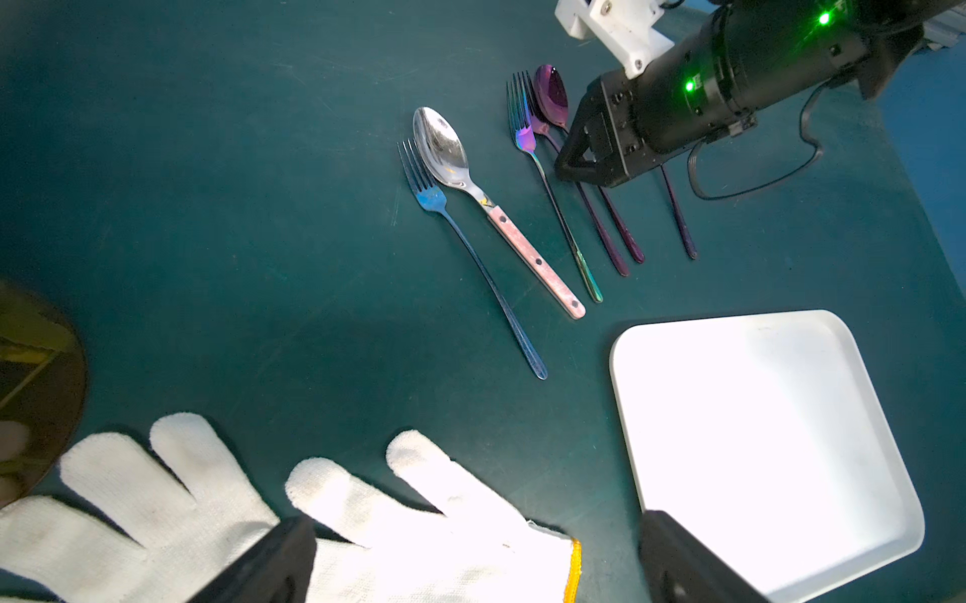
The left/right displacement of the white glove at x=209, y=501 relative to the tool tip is 0.151 m to the left.
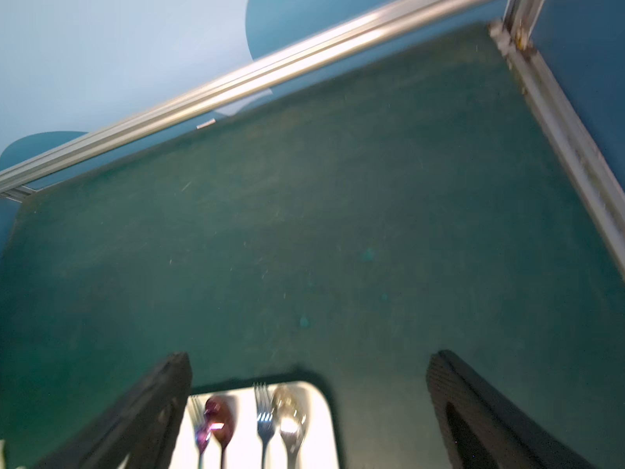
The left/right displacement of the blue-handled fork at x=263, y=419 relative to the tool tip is 0.054 m to the left.
